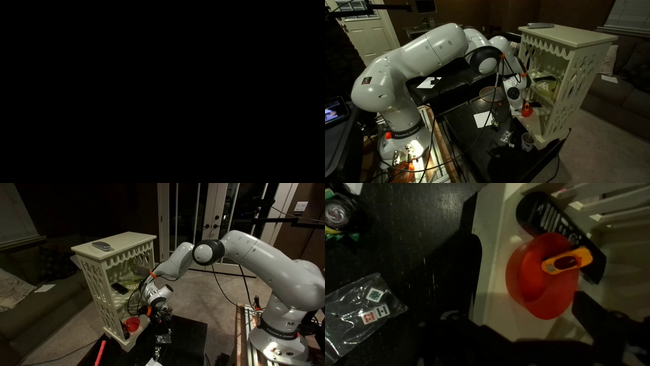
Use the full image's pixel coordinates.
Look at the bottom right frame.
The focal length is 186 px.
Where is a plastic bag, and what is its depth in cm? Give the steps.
Pixel: (376, 305)
Endpoints: (333, 291), (367, 337)
Apparent size = √((367 − 333)² + (337 − 291)²) = 57 px
True size ≈ 7.3 cm
Distance = focal length × true size / apparent size = 186 × 7.3 / 57 = 23.8 cm
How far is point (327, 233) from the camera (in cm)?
19.5
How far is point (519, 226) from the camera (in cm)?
27.1
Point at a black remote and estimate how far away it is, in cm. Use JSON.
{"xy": [563, 229], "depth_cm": 28.4}
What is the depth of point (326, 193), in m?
0.179
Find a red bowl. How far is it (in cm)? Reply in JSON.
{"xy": [543, 297], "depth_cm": 30.0}
